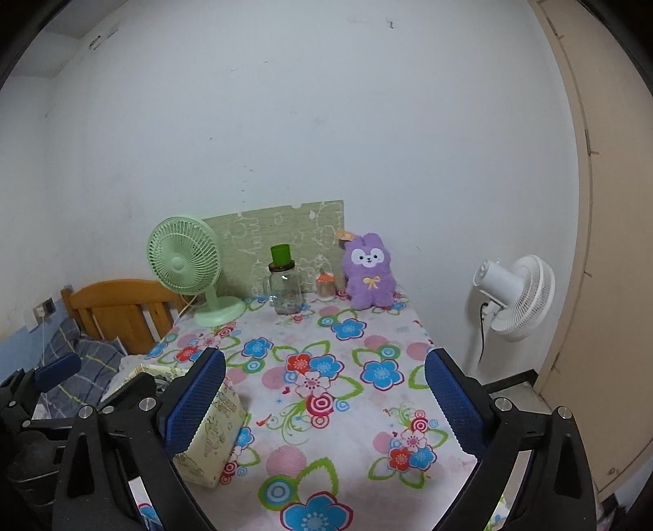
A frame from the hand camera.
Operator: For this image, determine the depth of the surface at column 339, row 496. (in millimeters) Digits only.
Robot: 227
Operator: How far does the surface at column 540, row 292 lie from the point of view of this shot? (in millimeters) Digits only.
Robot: 508
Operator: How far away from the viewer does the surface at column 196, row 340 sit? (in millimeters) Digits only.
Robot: 605
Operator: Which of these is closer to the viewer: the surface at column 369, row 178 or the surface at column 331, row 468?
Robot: surface at column 331, row 468
